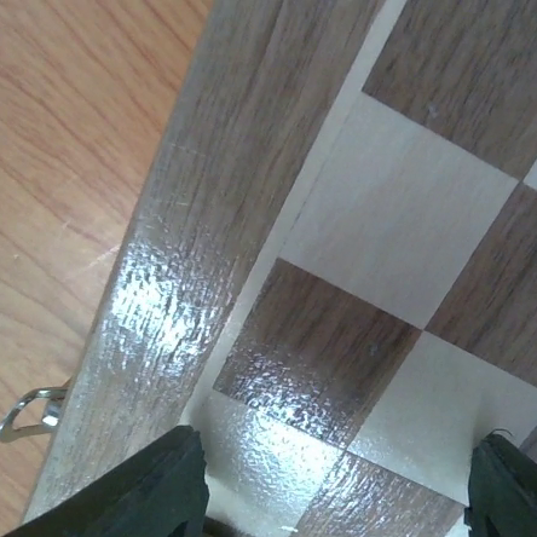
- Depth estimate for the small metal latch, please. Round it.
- 10 centimetres
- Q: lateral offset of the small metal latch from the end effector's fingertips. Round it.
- left: 7 centimetres
